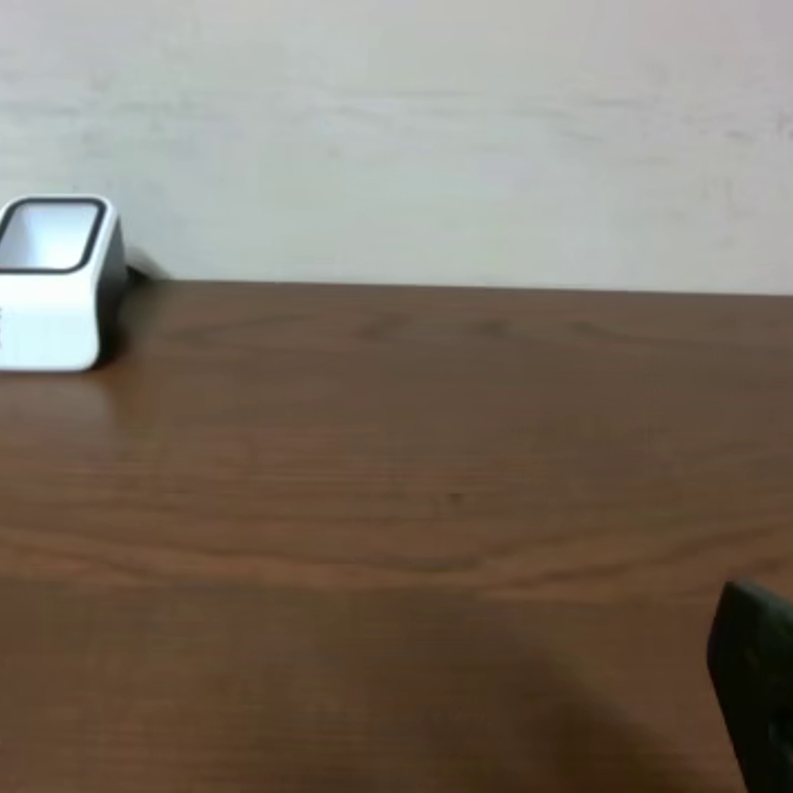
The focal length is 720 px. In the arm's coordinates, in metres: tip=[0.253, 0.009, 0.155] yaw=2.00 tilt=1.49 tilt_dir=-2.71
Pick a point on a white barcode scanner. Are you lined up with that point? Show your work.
White barcode scanner: pixel (45, 283)
Where the gripper would land if lowered vertically: below the picture
Error right in the picture: about -0.192 m
Error up in the picture: about 0.365 m
Picture right, in the arm's axes = (cos(yaw), sin(yaw)) = (cos(2.00), sin(2.00)) = (-0.416, 0.909)
Picture up, in the arm's axes = (-sin(yaw), cos(yaw)) = (-0.909, -0.416)
Move = error right * picture right + error up * picture up = -0.192 * (-0.416, 0.909) + 0.365 * (-0.909, -0.416) = (-0.252, -0.326) m
New position = tip + move = (0.253, 0.009) + (-0.252, -0.326) = (0.001, -0.317) m
Distance to move = sqrt((-0.252)^2 + (-0.326)^2) = 0.412 m
Lined up (within 0.02 m)? 0.412 >= 0.02, so no
